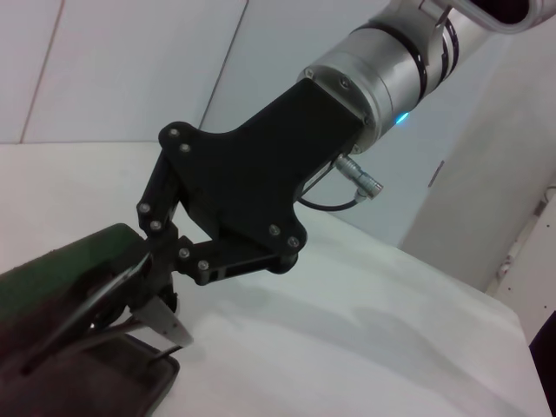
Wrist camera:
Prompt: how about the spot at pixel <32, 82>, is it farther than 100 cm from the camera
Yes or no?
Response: No.

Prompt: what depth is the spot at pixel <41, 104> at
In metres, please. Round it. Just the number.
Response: 0.57

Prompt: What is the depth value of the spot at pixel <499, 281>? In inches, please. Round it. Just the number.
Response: 71

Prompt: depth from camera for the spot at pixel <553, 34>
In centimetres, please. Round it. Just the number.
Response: 159

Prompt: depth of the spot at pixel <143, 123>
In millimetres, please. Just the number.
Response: 767

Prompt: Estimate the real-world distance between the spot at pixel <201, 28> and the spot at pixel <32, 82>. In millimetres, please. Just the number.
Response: 306

